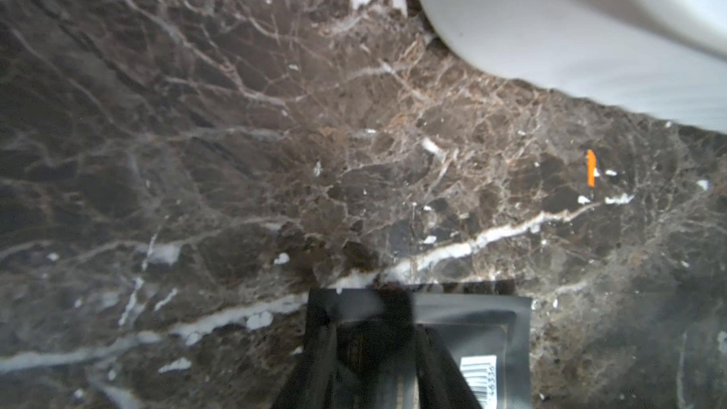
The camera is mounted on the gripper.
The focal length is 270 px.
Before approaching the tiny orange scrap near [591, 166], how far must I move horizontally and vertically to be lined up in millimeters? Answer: right by 95, up by 43
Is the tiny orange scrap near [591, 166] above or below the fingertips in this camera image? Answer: Above.
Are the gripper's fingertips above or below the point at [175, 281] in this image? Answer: Below.
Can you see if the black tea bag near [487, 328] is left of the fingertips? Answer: No.
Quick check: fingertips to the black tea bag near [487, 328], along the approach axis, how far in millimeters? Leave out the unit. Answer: 10
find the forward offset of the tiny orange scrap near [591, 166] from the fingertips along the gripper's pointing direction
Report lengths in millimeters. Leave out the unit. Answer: 47
